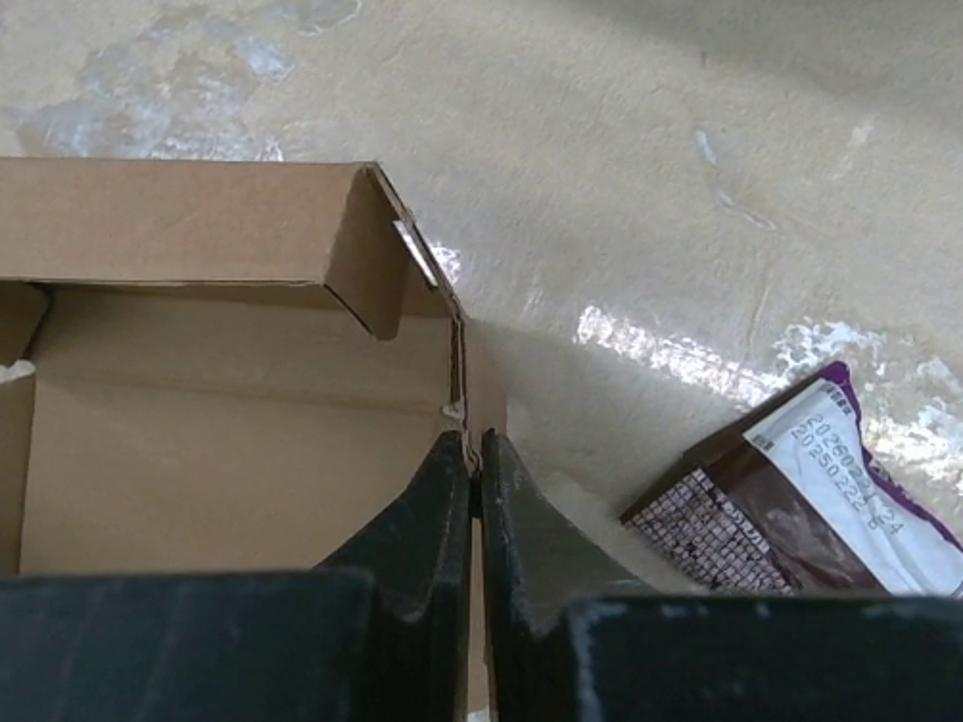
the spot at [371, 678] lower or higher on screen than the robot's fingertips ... lower
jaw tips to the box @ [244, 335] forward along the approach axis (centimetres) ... 5.5
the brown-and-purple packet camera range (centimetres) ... 16.0
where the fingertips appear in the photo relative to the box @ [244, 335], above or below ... below
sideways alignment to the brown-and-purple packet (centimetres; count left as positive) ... -6.4
